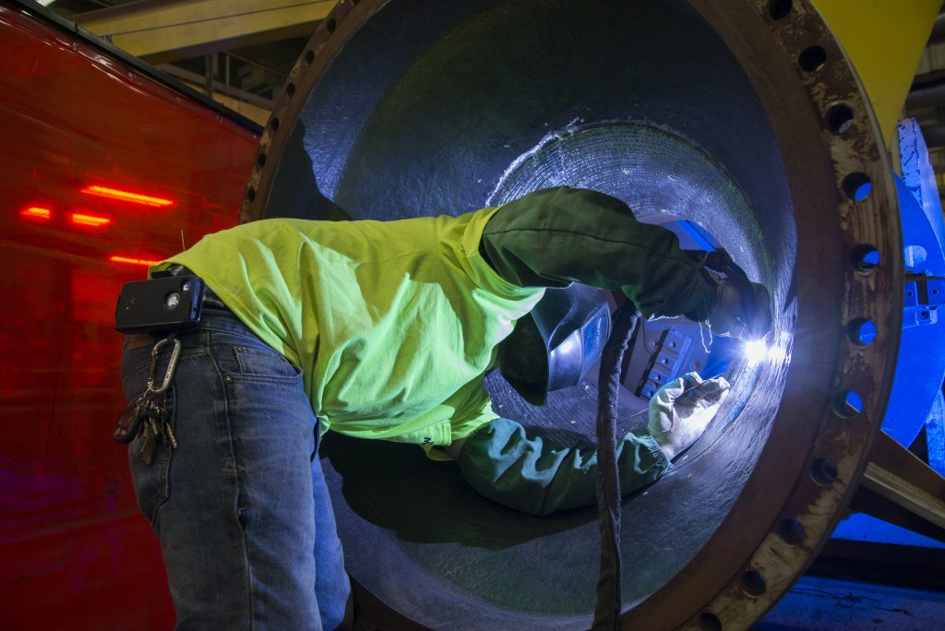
- What depth does the camera see the carabiner clip at?
- 1.38 m
- What's the camera depth reading for the surface at [172, 172]?
- 2.24 m
- How far back from the lens is the welding helmet?
- 1.82 m
